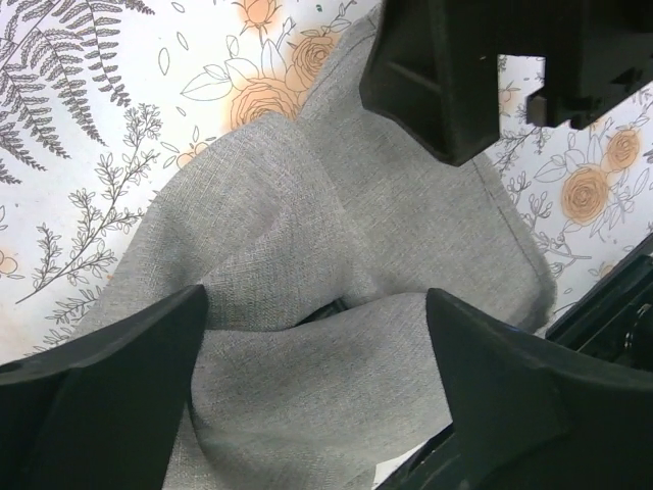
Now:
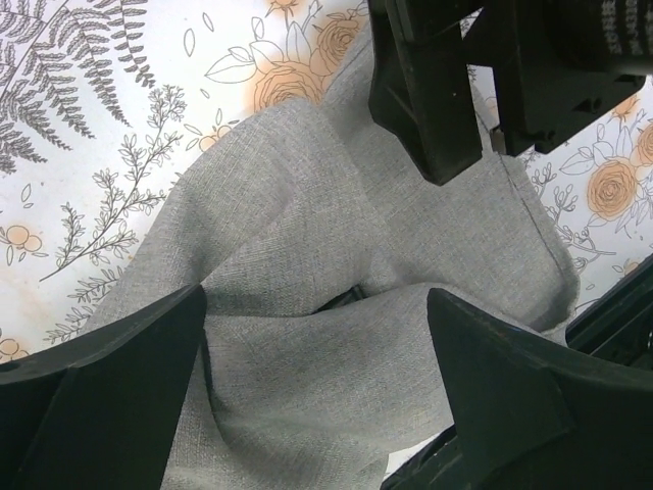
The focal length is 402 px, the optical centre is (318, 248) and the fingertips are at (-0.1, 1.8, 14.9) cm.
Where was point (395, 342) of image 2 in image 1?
[377, 353]
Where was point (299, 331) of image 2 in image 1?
[281, 346]
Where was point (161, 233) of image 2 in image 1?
[139, 251]
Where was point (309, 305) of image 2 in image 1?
[293, 317]
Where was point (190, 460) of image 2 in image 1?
[171, 480]
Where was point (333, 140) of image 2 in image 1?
[310, 156]
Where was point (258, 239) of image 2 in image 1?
[245, 251]
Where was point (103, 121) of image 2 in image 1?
[78, 141]
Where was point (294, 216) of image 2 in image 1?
[281, 229]
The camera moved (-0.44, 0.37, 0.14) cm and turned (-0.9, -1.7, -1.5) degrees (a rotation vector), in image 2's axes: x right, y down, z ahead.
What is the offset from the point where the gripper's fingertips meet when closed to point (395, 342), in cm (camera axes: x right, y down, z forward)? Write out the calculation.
Match in image 1: (377, 353)
Lens distortion: small
Corrected for the turn = (377, 353) rotated by (0.9, 1.7, 1.5) degrees = (386, 348)
Shift in x = 386 - 395 = -9 px, too small to triangulate
Depth by eye ≈ 19.3 cm
Right of the camera = (x - centre x) · depth / focal length = (395 - 318) · 19.3 / 402 = 3.7 cm
Down from the camera = (y - centre y) · depth / focal length = (342 - 248) · 19.3 / 402 = 4.5 cm
From the fingertips = (right, down, depth) - fingertips = (3.7, 4.5, 19.3) - (-0.1, 1.8, 14.9) = (3.8, 2.7, 4.4) cm
Is that point where the fingertips would close? no
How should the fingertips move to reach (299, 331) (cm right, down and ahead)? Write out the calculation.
Match in image 1: (281, 346)
Lens distortion: small
Corrected for the turn = (281, 346) rotated by (0.9, 1.7, 1.5) degrees = (291, 338)
Shift in x = 291 - 299 = -8 px, too small to triangulate
Depth by eye ≈ 17.4 cm
Right of the camera = (x - centre x) · depth / focal length = (299 - 318) · 17.4 / 402 = -0.8 cm
Down from the camera = (y - centre y) · depth / focal length = (331 - 248) · 17.4 / 402 = 3.6 cm
From the fingertips = (right, down, depth) - fingertips = (-0.8, 3.6, 17.4) - (-0.1, 1.8, 14.9) = (-0.7, 1.8, 2.5) cm
Is that point where the fingertips would close? no
